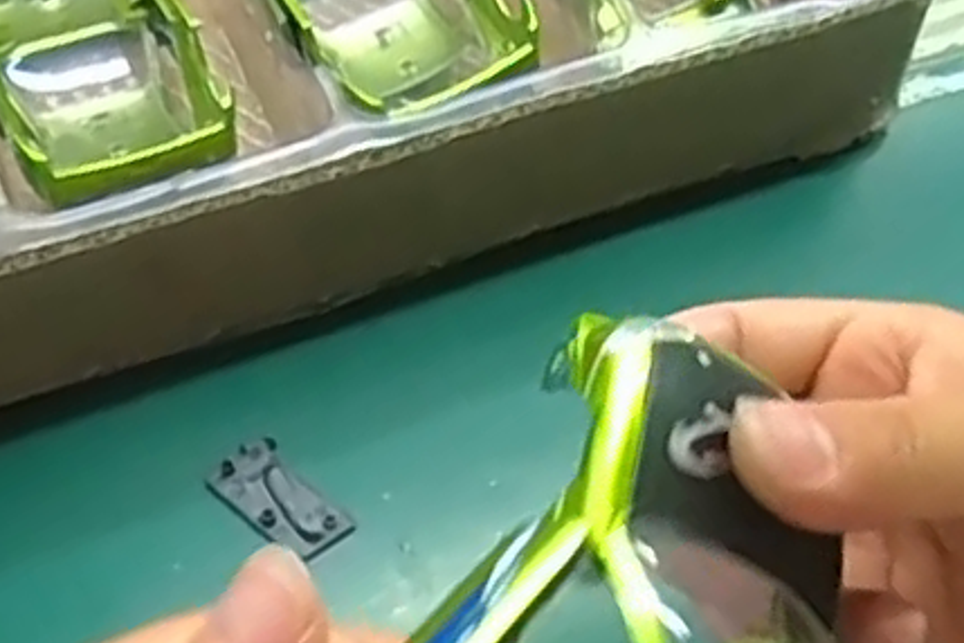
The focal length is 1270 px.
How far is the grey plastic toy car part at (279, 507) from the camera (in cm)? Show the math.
Opposite edges: (229, 453), (327, 551)
True size ~ 3.3 cm
Size in the image = sqrt((327 - 229)**2 + (551 - 453)**2) = 139 px
Distance from the camera = focal length * true size / size in the image = 1270 * 3.3 / 139 = 30.2 cm
